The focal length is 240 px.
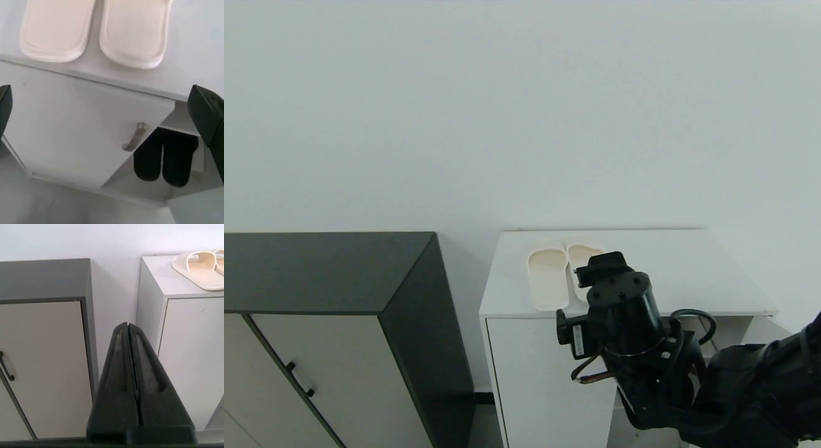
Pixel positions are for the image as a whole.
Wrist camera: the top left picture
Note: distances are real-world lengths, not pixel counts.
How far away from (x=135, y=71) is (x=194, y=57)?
10.5 cm

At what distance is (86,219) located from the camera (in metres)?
0.96

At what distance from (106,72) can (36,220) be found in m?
0.85

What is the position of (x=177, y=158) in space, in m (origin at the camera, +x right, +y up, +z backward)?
(0.187, -0.135, -0.721)

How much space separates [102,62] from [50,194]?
0.81 meters

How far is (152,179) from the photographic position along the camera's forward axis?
71.6 centimetres

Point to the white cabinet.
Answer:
(65, 120)

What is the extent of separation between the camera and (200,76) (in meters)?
0.34

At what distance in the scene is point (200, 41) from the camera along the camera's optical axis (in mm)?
375

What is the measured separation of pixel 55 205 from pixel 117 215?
253 mm

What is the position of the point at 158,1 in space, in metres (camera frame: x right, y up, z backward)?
(0.066, 0.158, -0.345)

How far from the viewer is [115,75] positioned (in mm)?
293

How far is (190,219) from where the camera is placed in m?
0.75

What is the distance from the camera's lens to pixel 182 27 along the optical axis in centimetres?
38.6

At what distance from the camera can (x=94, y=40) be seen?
0.32 metres
